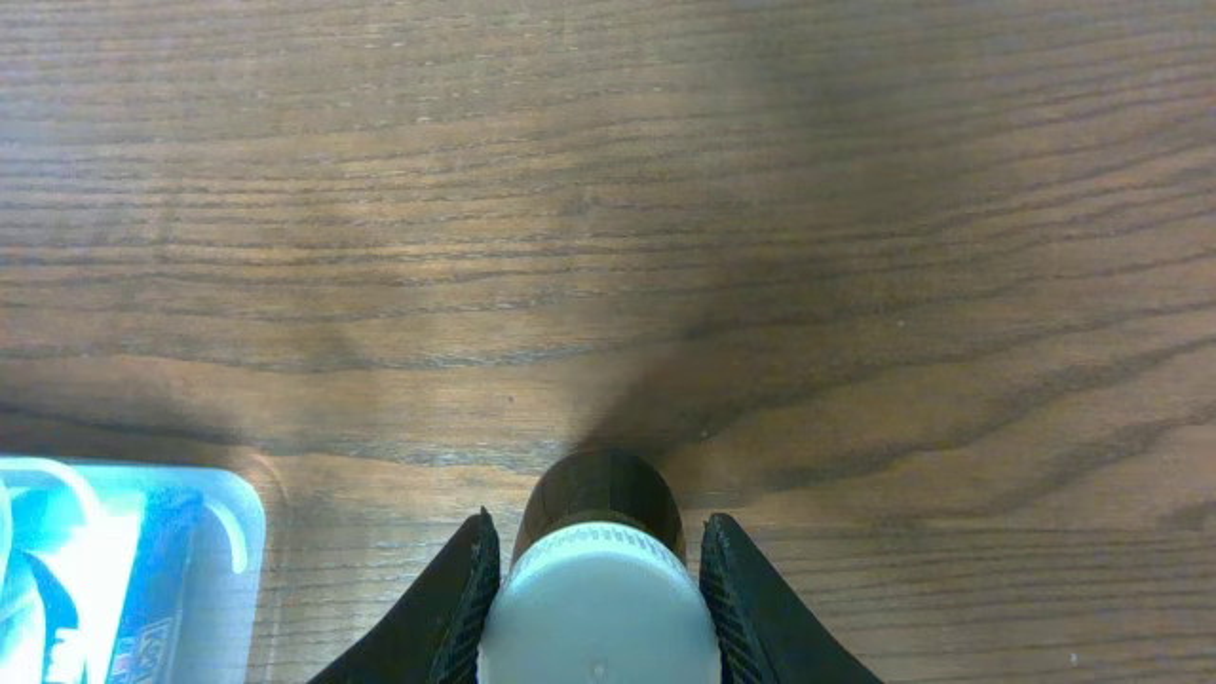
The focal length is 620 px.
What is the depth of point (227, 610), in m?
0.18
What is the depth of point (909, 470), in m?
0.18
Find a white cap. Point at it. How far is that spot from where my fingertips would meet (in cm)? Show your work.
Where the fingertips would meet: at (601, 565), depth: about 9.5 cm
White cap: at (597, 620), depth: about 8.1 cm
Forward = object depth - fingertip depth = 8.1 - 9.5 = -1.4 cm
Right of the fingertips: about 0.0 cm
Down from the fingertips: about 0.2 cm
Distance = sqrt(forward^2 + right^2 + down^2) = sqrt((-1.4)^2 + 0.0^2 + 0.2^2) = 1.4 cm
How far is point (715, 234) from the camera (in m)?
0.20
